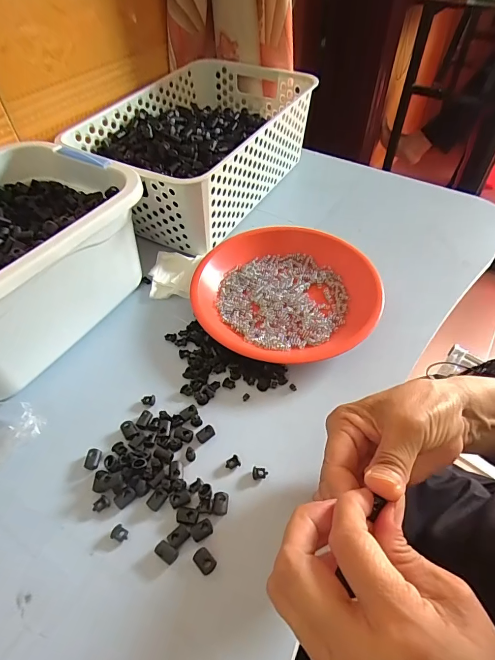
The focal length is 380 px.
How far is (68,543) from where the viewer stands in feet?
0.870

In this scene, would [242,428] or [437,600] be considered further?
[242,428]

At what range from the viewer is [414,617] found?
14.9 centimetres

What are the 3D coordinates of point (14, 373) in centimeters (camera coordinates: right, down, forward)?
(-20.3, 3.7, 32.8)

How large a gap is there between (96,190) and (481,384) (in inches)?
15.85

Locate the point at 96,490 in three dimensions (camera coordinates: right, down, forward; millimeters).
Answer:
(-114, 122, 286)

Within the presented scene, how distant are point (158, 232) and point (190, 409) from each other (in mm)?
233

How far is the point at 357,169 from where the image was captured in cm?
57.8

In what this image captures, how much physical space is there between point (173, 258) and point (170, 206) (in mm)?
63

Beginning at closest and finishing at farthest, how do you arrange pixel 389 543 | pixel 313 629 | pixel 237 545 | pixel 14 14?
pixel 313 629 → pixel 389 543 → pixel 237 545 → pixel 14 14

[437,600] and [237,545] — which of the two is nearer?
[437,600]

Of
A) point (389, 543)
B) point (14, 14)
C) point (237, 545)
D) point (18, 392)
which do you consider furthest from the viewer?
point (14, 14)

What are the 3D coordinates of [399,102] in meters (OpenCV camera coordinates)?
(0.521, -0.783, 1.298)

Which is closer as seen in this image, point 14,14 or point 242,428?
point 242,428

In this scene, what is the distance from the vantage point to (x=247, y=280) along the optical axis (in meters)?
0.431

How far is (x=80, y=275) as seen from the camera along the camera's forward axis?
370 millimetres

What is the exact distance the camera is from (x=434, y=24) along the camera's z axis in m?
1.220

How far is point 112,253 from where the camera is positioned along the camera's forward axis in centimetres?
38.8

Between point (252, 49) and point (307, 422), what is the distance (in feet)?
1.763

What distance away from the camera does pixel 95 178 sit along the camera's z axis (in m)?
0.392

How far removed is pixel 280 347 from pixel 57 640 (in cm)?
26.4

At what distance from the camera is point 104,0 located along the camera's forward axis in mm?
443

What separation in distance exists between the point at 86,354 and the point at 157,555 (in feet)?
0.642
